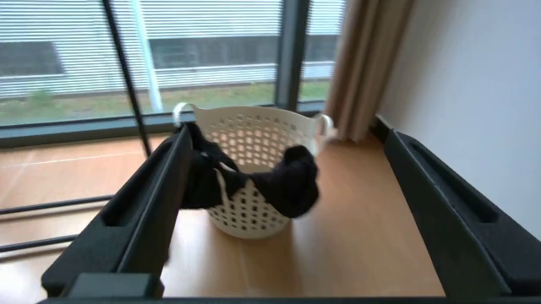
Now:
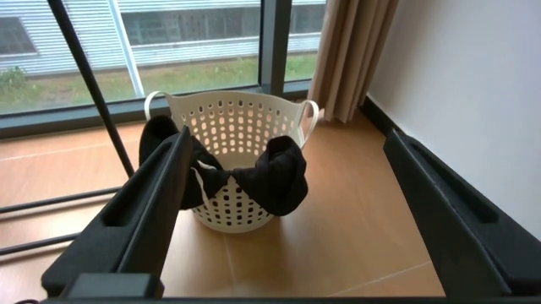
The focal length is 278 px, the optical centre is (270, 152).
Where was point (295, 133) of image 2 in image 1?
[309, 144]
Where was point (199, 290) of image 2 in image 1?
[212, 292]
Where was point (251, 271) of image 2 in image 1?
[263, 275]
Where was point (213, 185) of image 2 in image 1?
[232, 187]
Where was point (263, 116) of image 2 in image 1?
[278, 130]
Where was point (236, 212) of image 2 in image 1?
[251, 216]
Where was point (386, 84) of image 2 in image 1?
[396, 106]
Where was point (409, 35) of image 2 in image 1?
[417, 61]
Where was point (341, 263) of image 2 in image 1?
[352, 272]
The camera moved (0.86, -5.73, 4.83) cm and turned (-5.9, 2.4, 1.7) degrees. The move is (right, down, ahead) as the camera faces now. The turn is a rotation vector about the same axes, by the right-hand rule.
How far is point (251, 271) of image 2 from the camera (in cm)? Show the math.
In image 1: (263, 275)
Lens distortion: small
With the camera's turn undone = (263, 275) rotated by (5.9, -2.4, -1.7) degrees = (255, 243)
Shift in y = 243 − 271 = -28 px
Pixels from centre = 243 − 152 = 91 px
Depth = (focal length × move down − pixels from centre × move ahead) / shift = (278 × (-5.73) − 91 × 4.83) / (-28) = (-1592.94 − 439.53) / (-28) = -2032.47 / (-28) = 72.6 cm
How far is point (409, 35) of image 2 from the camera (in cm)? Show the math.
In image 1: (417, 61)
Lens distortion: small
With the camera's turn undone = (417, 61) rotated by (5.9, -2.4, -1.7) degrees = (405, 26)
Shift in y = 26 − 35 = -9 px, too small to triangulate
Depth by eye ≈ 104.5 cm
